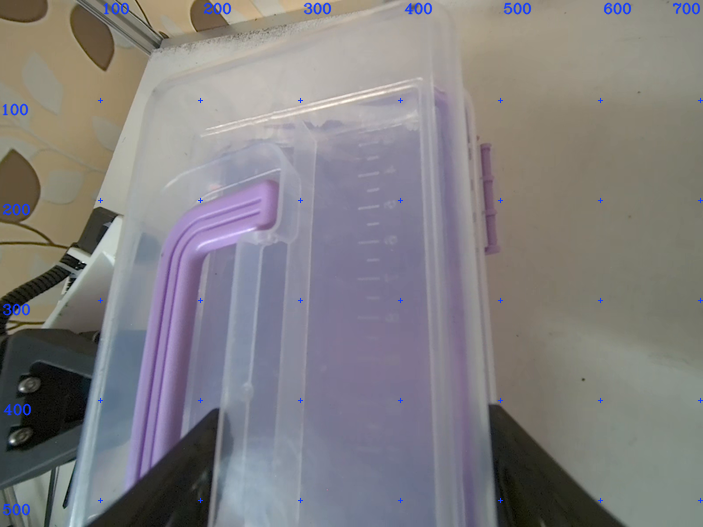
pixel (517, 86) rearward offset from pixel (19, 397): 5.6 cm
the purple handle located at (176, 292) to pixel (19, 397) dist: 11.2 cm
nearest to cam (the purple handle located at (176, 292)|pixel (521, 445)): pixel (521, 445)
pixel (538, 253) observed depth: 17.6 cm
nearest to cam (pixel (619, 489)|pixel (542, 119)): pixel (619, 489)
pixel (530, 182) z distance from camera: 18.6 cm
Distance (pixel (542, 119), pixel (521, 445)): 19.0 cm
